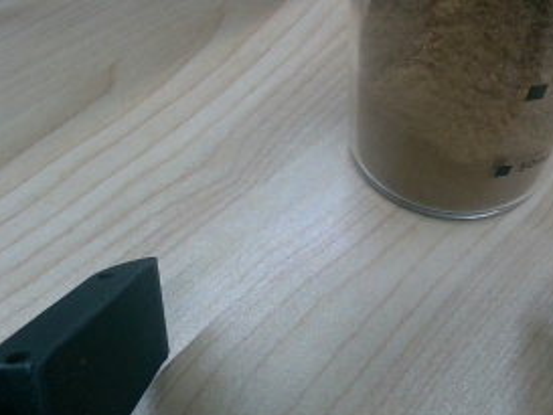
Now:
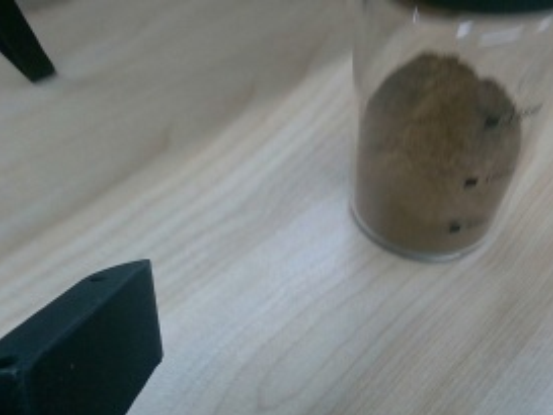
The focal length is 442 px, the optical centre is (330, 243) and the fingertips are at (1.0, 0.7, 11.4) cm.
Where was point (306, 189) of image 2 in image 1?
[292, 133]
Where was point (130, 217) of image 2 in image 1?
[61, 178]
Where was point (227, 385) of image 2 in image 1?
[191, 402]
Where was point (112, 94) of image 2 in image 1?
[42, 27]
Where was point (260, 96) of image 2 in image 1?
[231, 21]
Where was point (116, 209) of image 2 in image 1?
[44, 169]
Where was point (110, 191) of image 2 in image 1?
[37, 146]
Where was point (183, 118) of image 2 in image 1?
[132, 52]
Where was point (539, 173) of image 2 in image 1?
out of view
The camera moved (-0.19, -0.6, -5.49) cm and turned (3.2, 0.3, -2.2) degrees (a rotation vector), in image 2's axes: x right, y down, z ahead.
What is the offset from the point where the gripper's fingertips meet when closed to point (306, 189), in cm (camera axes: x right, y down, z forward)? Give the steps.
In image 1: (292, 133)
Lens distortion: small
Without the rotation = (292, 133) rotated by (-3.2, -0.3, 2.2) degrees = (294, 157)
Disparity in y = 157 − 189 = -32 px
Pixels from centre = 157 − 243 = -86 px
Depth = (focal length × move down − pixels from centre × move ahead) ÷ disparity = (442 × (-0.6) − (-86) × (-5.49)) ÷ (-32) = (-265.2 − 472.14) ÷ (-32) = -737.34 ÷ (-32) = 23.0 cm
Right of the camera = (x − centre x) × depth ÷ focal length = (306 − 330) × 23.0 ÷ 442 = -1.2 cm
Down from the camera = (y − centre y) × depth ÷ focal length = (189 − 243) × 23.0 ÷ 442 = -2.8 cm
From the fingertips = (right, down, depth) − fingertips = (-1.2, -2.8, 23.0) − (1.0, 0.7, 11.4) = (-2.2, -3.5, 11.6) cm
Between the fingers? no
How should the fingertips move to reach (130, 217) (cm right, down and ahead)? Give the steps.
In image 1: (61, 178)
Lens distortion: small
Without the rotation = (61, 178) rotated by (-3.2, -0.3, 2.2) degrees = (62, 193)
Disparity in x = 62 − 130 = -68 px
Pixels from centre = 62 − 330 = -268 px
Depth = (focal length × move right − pixels from centre × move ahead) ÷ disparity = (442 × (-0.19) − (-268) × (-5.49)) ÷ (-68) = (-83.98 − 1471.32) ÷ (-68) = -1555.3 ÷ (-68) = 22.9 cm
Right of the camera = (x − centre x) × depth ÷ focal length = (130 − 330) × 22.9 ÷ 442 = -10.4 cm
Down from the camera = (y − centre y) × depth ÷ focal length = (217 − 243) × 22.9 ÷ 442 = -1.3 cm
From the fingertips = (right, down, depth) − fingertips = (-10.4, -1.3, 22.9) − (1.0, 0.7, 11.4) = (-11.4, -2.0, 11.5) cm
Between the fingers? no
